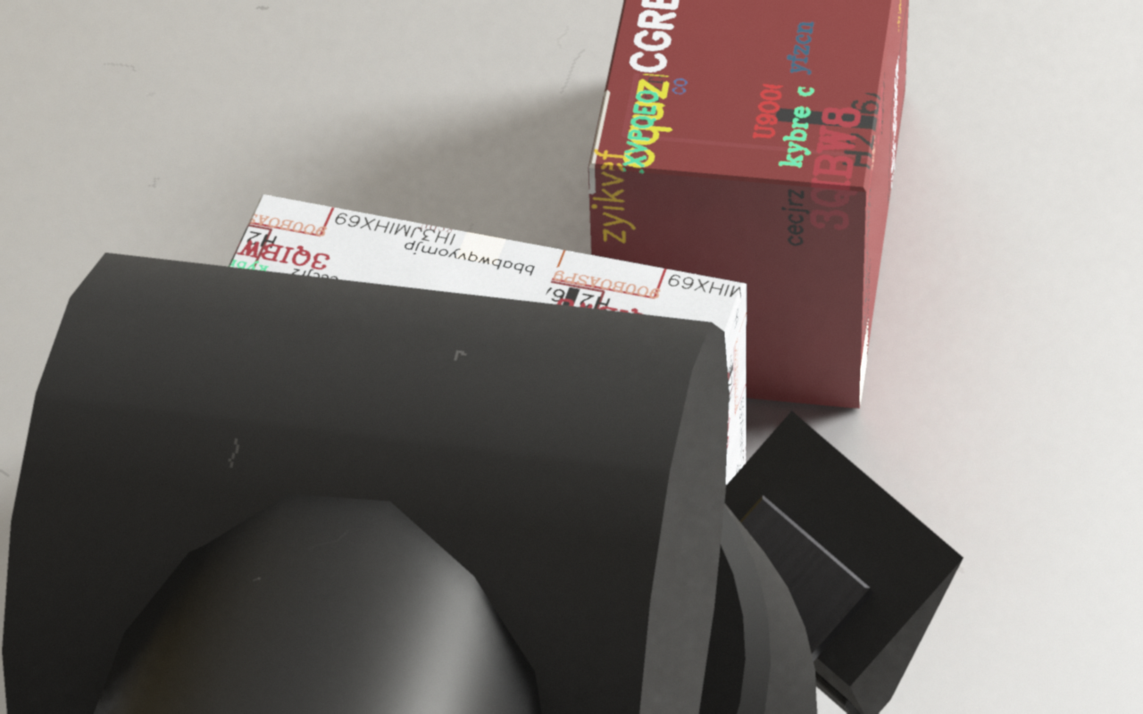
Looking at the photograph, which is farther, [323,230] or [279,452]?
[323,230]

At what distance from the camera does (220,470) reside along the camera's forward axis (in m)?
0.49

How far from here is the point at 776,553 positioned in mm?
688

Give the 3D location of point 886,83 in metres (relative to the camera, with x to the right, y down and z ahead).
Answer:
(0.077, -0.067, 1.051)

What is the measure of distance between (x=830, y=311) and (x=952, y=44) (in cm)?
14.0

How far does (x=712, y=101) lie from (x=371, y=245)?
92 mm

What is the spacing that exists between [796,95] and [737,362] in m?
0.07

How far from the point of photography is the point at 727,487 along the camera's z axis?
698 mm

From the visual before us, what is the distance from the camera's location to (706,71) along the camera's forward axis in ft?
3.41

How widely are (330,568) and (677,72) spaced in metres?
0.57

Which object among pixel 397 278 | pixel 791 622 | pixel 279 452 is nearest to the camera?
pixel 279 452

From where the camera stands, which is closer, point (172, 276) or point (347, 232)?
point (172, 276)

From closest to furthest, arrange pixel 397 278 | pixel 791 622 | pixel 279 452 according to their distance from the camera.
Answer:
1. pixel 279 452
2. pixel 791 622
3. pixel 397 278

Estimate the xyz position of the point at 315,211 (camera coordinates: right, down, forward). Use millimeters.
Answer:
(-60, -34, 1013)

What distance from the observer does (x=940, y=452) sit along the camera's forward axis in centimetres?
105.7

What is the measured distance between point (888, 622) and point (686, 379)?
7.93 inches

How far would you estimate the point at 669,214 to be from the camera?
102.6 cm

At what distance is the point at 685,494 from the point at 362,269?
0.50 metres

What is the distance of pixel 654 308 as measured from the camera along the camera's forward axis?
0.99 metres

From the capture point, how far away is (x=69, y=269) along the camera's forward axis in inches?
43.62

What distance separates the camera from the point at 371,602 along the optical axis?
0.47 meters

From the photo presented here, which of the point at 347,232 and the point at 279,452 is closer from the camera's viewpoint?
the point at 279,452

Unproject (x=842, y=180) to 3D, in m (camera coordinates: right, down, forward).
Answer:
(0.064, -0.041, 1.013)
